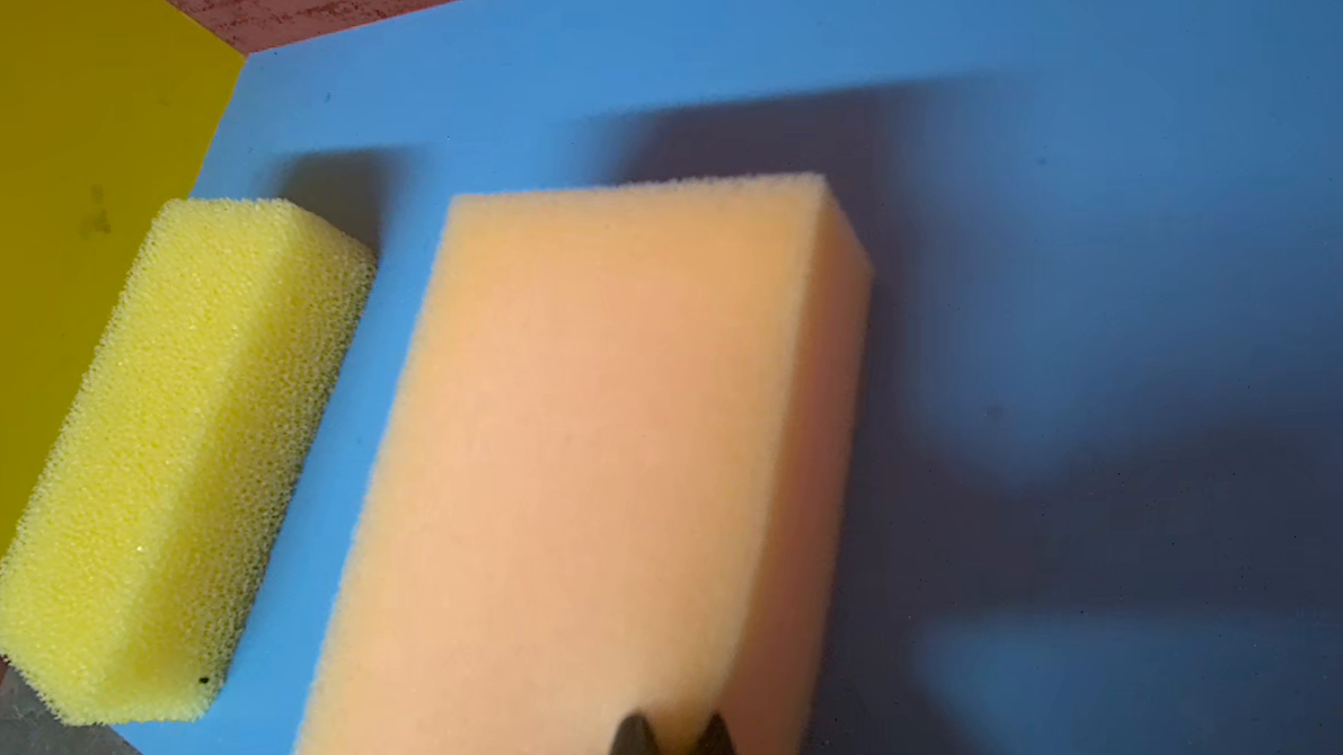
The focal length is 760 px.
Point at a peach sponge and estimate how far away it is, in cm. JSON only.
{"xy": [575, 491], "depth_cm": 10.3}
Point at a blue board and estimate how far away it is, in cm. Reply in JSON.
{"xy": [1233, 140], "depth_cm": 10.4}
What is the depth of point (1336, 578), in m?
0.084
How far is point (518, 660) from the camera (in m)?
0.099
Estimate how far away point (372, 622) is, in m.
0.114
